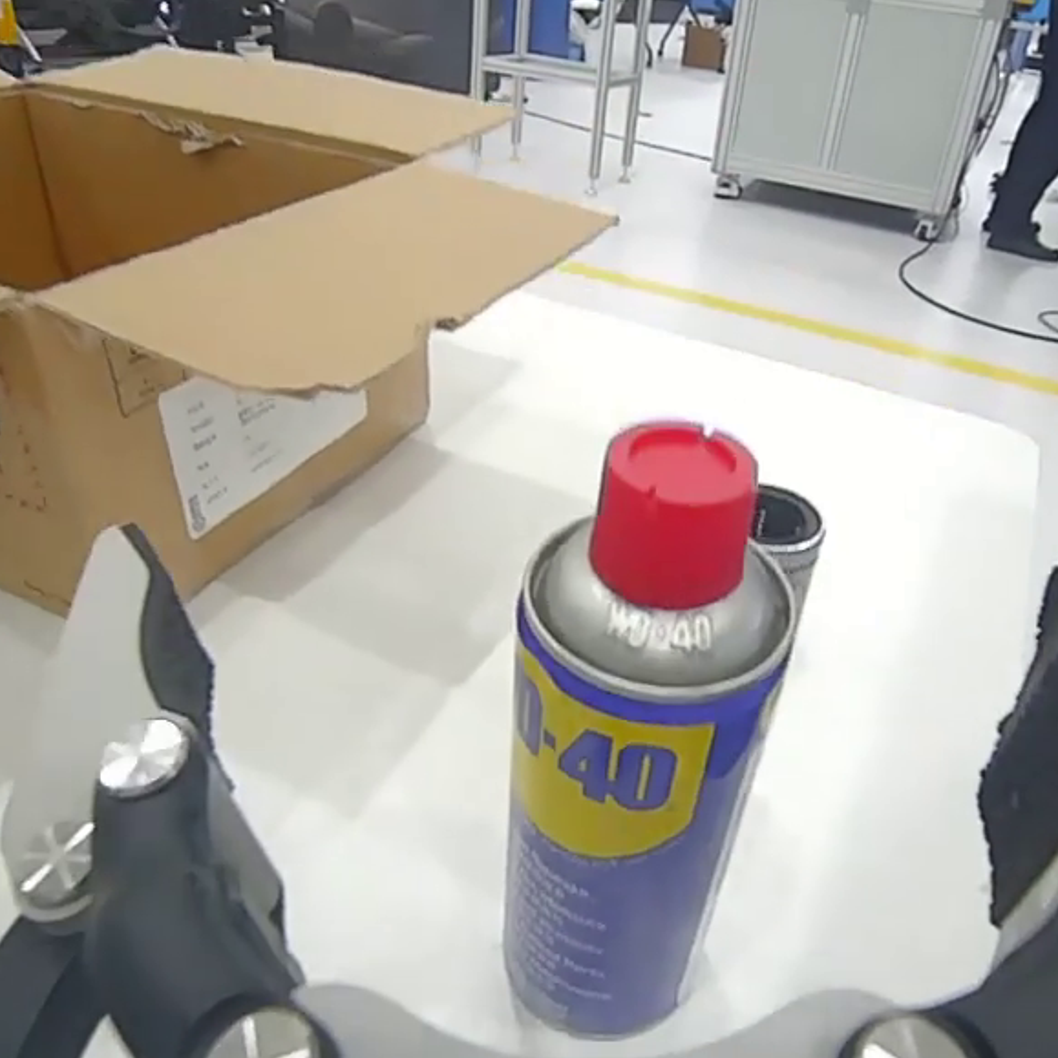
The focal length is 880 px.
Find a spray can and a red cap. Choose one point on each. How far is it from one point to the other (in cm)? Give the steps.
Spray can: pixel (651, 613), depth ≈ 18.3 cm
Red cap: pixel (677, 492), depth ≈ 17.2 cm
Gap in the image plane ≈ 2.6 cm
Depth gap = 18.3 − 17.2 = 1.1 cm
Distance = √(gap in the image plane² + depth gap²) = √(2.6² + 1.1²) = 2.8 cm
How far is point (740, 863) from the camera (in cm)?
31.6
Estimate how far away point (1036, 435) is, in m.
2.073
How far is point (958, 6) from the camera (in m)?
2.958
